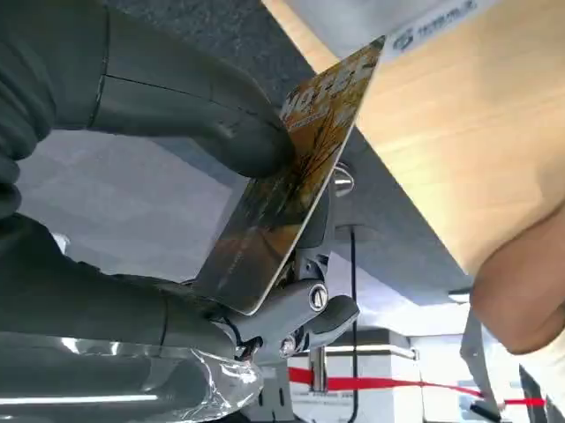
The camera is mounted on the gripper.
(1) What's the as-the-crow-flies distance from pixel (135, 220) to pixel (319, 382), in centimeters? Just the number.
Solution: 153
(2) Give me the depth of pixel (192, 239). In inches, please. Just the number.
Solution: 103
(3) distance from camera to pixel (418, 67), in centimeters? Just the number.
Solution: 23
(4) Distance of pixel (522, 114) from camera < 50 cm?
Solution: Yes
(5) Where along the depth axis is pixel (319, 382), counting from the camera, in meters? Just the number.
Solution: 1.38
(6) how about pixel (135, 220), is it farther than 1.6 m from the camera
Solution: Yes
